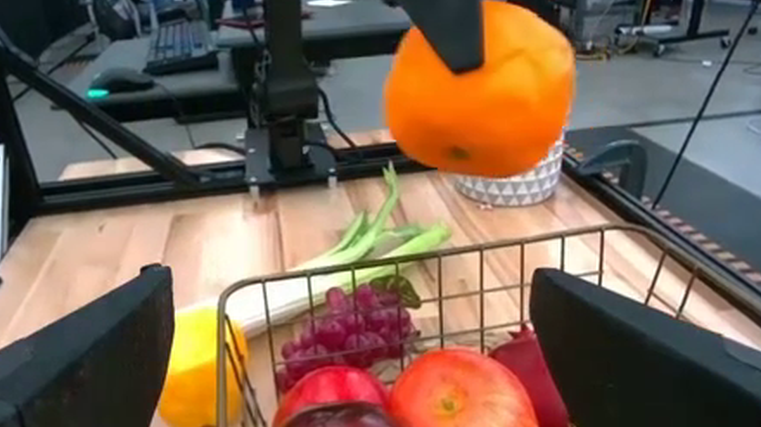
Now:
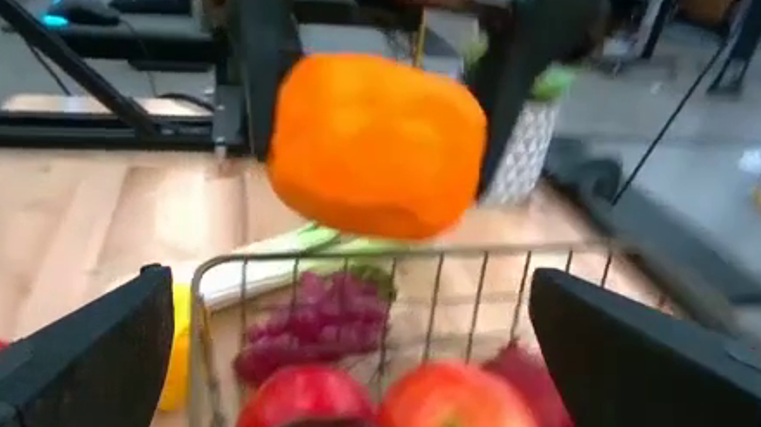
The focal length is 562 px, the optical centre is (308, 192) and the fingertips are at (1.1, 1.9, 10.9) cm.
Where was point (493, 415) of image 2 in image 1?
[485, 389]
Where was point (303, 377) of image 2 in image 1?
[325, 376]
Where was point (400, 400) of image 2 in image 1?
[405, 385]
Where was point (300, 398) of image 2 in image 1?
[320, 392]
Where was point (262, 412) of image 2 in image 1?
[287, 410]
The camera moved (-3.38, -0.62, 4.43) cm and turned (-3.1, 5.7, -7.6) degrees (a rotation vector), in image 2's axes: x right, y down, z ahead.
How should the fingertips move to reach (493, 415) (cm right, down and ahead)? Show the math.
In image 1: (485, 389)
Lens distortion: small
Without the rotation = (485, 389) rotated by (3.1, -5.7, 7.6) degrees = (399, 368)
Disparity in x = 399 - 493 = -94 px
Pixels from centre = 399 - 308 = 91 px
Depth = (focal length * move right - pixels from centre * move ahead) / disparity = (562 * (-3.38) - 91 * 4.43) / (-94) = (-1899.56 - 403.13) / (-94) = -2302.69 / (-94) = 24.5 cm
Right of the camera = (x - centre x) * depth / focal length = (493 - 308) * 24.5 / 562 = 8.1 cm
Down from the camera = (y - centre y) * depth / focal length = (415 - 192) * 24.5 / 562 = 9.7 cm
Offset = (right, down, depth) - fingertips = (8.1, 9.7, 24.5) - (1.1, 1.9, 10.9) = (7.0, 7.8, 13.6) cm
Between the fingers? no
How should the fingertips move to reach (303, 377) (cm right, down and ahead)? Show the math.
In image 1: (325, 376)
Lens distortion: small
Without the rotation = (325, 376) rotated by (3.1, -5.7, 7.6) degrees = (247, 341)
Disparity in x = 247 - 303 = -56 px
Pixels from centre = 247 - 308 = -61 px
Depth = (focal length * move right - pixels from centre * move ahead) / disparity = (562 * (-3.38) - (-61) * 4.43) / (-56) = (-1899.56 - (-270.23)) / (-56) = -1629.33 / (-56) = 29.1 cm
Right of the camera = (x - centre x) * depth / focal length = (303 - 308) * 29.1 / 562 = -0.3 cm
Down from the camera = (y - centre y) * depth / focal length = (377 - 192) * 29.1 / 562 = 9.6 cm
Offset = (right, down, depth) - fingertips = (-0.3, 9.6, 29.1) - (1.1, 1.9, 10.9) = (-1.4, 7.7, 18.2) cm
Between the fingers? no
